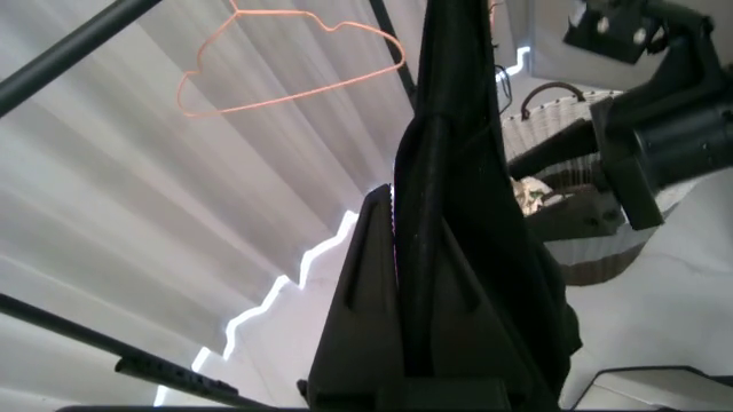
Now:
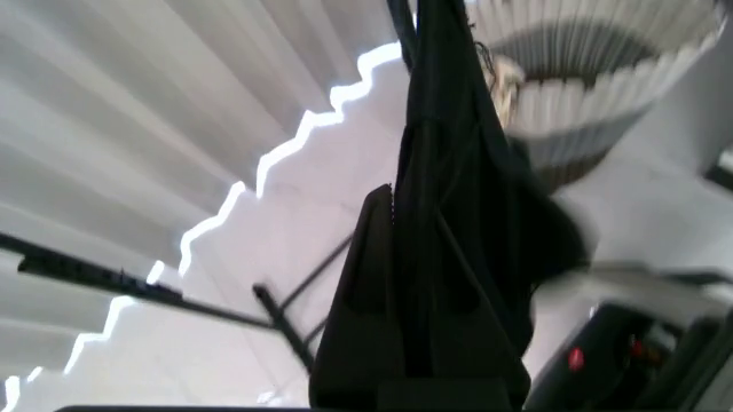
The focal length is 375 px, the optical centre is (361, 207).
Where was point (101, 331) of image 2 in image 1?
out of view
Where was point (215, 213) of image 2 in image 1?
[260, 303]
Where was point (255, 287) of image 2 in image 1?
[300, 383]
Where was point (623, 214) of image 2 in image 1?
[667, 311]
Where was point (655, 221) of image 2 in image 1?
[703, 319]
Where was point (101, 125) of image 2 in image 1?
[174, 229]
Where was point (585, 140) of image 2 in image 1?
[614, 240]
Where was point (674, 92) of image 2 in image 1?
[699, 188]
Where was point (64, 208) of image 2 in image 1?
[134, 303]
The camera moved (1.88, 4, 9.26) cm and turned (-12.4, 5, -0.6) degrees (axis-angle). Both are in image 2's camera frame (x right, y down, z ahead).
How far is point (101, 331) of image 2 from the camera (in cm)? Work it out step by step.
Match in image 1: out of view, so can't triangulate
Depth ≈ 134.4 cm
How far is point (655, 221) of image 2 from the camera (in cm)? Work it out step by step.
Match in image 1: (703, 319)
Lens distortion: small
Without the rotation = (703, 319) rotated by (12.4, -5, 0.6) degrees = (635, 233)
Parallax in x = 635 - 655 = -20 px
Pixels from centre = 635 - 361 = 274 px
Depth = (focal length · move right - pixels from centre · move ahead) / parallax = (375 · 1.88 - 274 · 9.26) / (-20) = (705 - 2537.24) / (-20) = -1832.24 / (-20) = 91.6 cm
